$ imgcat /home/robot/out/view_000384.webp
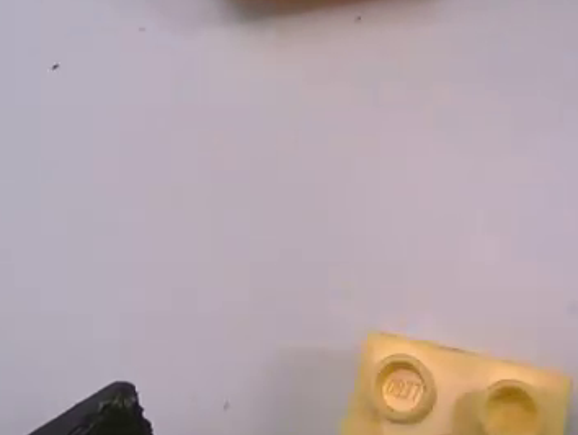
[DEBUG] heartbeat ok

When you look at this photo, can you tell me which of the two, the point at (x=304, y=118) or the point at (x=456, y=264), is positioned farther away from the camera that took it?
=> point at (x=304, y=118)
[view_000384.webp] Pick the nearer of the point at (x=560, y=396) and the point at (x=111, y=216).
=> point at (x=560, y=396)
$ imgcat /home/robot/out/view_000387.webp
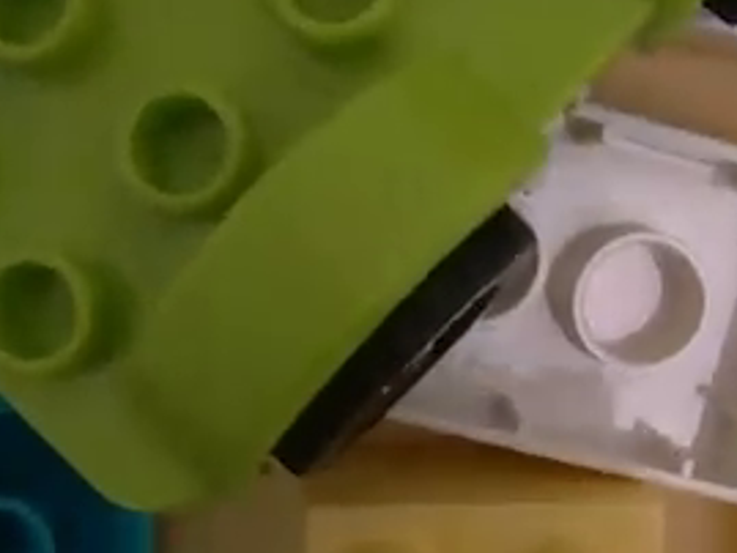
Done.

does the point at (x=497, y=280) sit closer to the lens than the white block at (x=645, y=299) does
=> yep
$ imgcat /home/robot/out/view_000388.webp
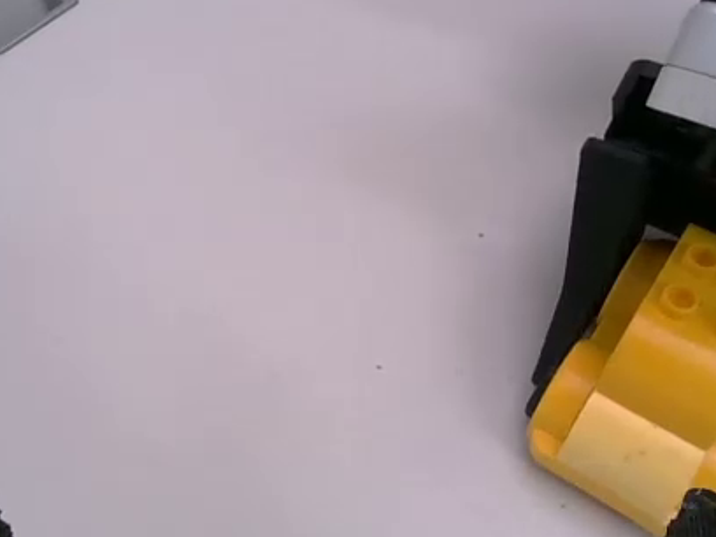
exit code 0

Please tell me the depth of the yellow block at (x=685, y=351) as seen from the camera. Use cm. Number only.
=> 18.3
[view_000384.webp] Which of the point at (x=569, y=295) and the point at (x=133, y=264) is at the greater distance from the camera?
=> point at (x=133, y=264)
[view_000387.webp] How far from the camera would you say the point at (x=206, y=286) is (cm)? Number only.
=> 6.9
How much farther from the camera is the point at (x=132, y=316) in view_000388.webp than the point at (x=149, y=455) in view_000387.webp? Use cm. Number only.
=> 18.9
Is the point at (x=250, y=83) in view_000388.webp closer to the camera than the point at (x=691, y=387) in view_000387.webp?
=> nope
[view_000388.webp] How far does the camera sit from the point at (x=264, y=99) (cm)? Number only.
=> 33.9
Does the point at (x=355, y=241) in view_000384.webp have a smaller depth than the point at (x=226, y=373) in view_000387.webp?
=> nope
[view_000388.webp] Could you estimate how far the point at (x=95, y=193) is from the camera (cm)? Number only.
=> 31.0
